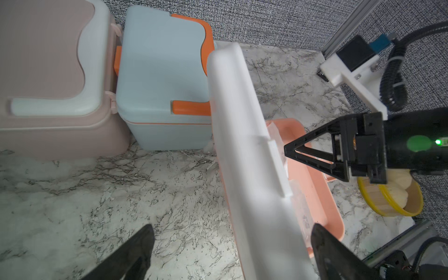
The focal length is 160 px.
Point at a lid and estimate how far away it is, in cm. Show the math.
Position in the image: (162, 76)
Edges: (120, 64), (201, 64)
Size in pixels = 201 - 120 = 81 px
Physical size ≈ 11.9 cm
Distance = focal length × physical size / size in pixels = 160 × 11.9 / 81 = 23.5 cm
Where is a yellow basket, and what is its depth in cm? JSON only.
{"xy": [375, 194], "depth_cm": 44.2}
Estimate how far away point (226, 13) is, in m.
0.507
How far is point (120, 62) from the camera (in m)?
0.227
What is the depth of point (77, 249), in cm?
25.2
